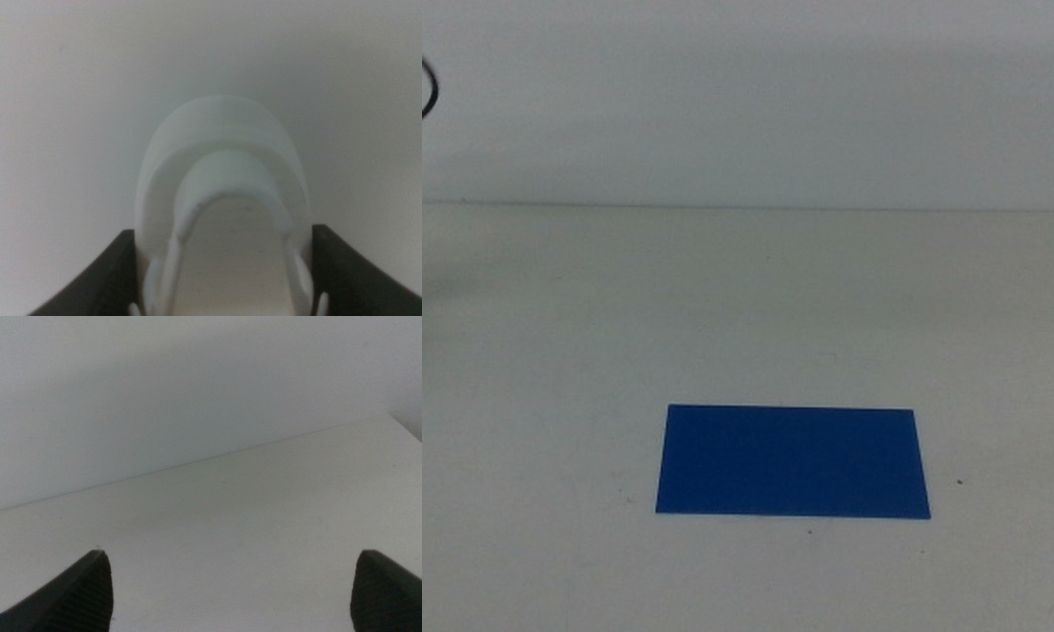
depth of the shoe located at (224, 150) (centimeters): 14.2
point (341, 23) depth estimate (centimeters): 15.5
distance camera to point (54, 268) (centimeters): 16.7
farther of point (323, 292) and point (273, 144): point (273, 144)
depth difference (point (103, 241) farther than point (343, 257)) (centimeters): 7.0
camera-to-point (107, 301) distance (centimeters): 8.7
dist point (323, 292) to the shoe located at (224, 150) (centimeters): 5.9
